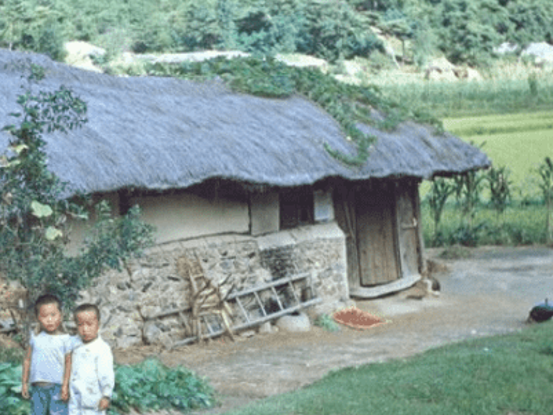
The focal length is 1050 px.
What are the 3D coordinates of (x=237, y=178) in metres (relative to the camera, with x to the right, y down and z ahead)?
(-0.47, -0.35, 12.82)

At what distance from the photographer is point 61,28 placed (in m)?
41.8

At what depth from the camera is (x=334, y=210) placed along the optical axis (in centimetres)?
1667

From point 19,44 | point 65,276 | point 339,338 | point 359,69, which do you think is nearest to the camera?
point 65,276

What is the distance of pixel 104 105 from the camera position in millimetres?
12778

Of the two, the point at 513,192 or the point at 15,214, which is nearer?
the point at 15,214

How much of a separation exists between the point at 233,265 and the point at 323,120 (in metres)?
3.03

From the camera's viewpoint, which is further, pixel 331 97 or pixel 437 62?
pixel 437 62

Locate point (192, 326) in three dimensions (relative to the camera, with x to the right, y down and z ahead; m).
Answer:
(-1.03, 1.45, 12.77)

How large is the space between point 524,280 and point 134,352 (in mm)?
8331

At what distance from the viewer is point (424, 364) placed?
10.2m

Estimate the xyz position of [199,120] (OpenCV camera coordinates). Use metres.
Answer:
(-1.00, -1.13, 13.65)

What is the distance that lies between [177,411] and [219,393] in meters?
1.30

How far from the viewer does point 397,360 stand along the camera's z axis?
11.1 m

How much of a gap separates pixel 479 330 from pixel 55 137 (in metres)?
6.09

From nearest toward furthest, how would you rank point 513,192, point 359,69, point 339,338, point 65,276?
1. point 65,276
2. point 339,338
3. point 513,192
4. point 359,69

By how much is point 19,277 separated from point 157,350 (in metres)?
4.67

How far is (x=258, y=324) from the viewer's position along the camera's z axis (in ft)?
45.1

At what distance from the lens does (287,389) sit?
10.2 m

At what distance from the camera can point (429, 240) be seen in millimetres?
22976

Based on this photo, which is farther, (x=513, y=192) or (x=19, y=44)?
(x=19, y=44)

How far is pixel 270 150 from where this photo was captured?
13785 millimetres

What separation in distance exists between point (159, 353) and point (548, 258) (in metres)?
10.6
